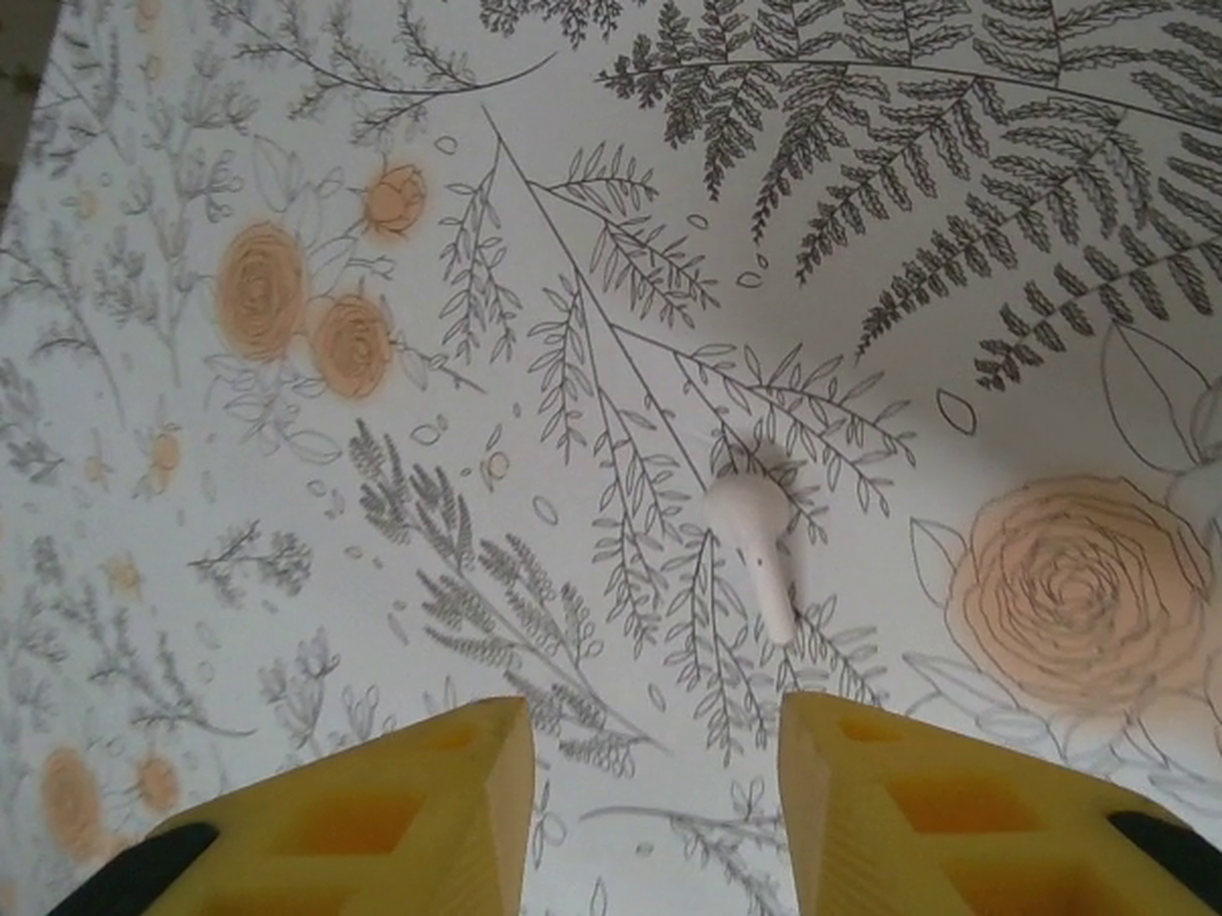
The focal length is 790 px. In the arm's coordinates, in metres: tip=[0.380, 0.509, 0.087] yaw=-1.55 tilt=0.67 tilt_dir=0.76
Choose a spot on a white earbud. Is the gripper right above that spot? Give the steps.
White earbud: pixel (746, 505)
Going straight down, the gripper lands at: (816, 624)
Gap right in the picture ~ -0.012 m
Gap up in the picture ~ 0.023 m
Picture right, in the arm's axes = (cos(yaw), sin(yaw)) = (cos(-1.55), sin(-1.55)) = (0.021, -1.000)
Picture up, in the arm's axes = (-sin(yaw), cos(yaw)) = (1.000, 0.021)
Move = gap right * picture right + gap up * picture up = -0.012 * (0.021, -1.000) + 0.023 * (1.000, 0.021) = (0.023, 0.012) m
Goal = tip + move = (0.380, 0.509) + (0.023, 0.012) = (0.403, 0.521) m
Length of the move = sqrt(0.023**2 + 0.012**2) = 0.026 m
Lined up (within 0.02 m)? 0.026 >= 0.02, so no
